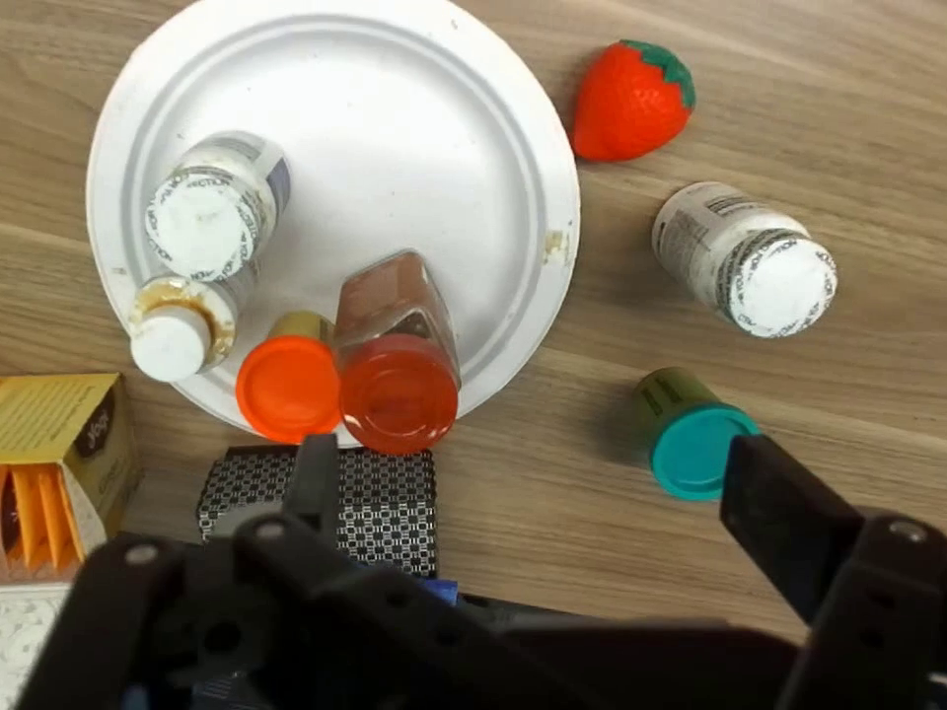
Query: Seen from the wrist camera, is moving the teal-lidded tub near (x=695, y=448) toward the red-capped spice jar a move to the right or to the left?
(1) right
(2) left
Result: 2
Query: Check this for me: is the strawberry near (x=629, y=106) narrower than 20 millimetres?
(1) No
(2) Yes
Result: 1
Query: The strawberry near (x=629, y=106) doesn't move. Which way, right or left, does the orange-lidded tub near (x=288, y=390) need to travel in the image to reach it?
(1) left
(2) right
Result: 2
